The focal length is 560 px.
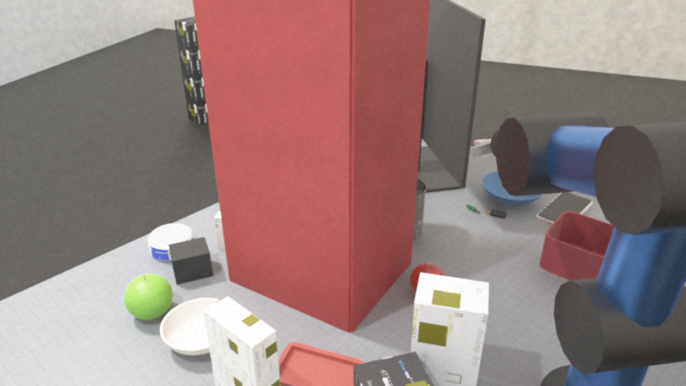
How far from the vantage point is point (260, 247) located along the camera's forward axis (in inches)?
36.02

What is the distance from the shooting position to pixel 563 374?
77.1 centimetres

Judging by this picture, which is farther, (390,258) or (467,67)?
(467,67)

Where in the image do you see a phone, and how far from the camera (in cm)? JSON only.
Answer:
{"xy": [563, 205], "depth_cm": 120.9}

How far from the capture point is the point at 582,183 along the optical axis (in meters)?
0.643

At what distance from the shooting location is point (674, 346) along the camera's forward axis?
0.614 m

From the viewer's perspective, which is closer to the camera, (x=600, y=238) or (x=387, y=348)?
(x=387, y=348)

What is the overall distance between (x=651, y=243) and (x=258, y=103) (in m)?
0.509

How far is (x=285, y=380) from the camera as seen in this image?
2.601 feet

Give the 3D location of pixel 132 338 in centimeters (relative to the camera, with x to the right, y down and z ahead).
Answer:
(-33.0, 22.8, 88.1)

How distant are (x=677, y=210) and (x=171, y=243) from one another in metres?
0.825

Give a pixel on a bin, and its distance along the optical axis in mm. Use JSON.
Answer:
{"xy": [578, 236], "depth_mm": 1082}

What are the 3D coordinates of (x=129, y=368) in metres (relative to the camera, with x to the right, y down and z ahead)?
(-0.314, 0.258, 0.828)

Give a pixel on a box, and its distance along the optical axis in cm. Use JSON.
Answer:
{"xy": [450, 328], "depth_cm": 70.0}

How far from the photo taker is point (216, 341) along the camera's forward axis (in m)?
0.702

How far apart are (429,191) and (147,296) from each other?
2.162 feet

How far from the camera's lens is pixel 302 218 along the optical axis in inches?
32.80

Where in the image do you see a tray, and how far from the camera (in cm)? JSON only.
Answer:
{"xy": [315, 367], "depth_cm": 82.4}

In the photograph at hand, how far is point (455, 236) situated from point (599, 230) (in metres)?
0.267

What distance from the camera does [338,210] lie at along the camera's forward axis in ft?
2.579

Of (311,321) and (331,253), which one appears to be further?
(311,321)
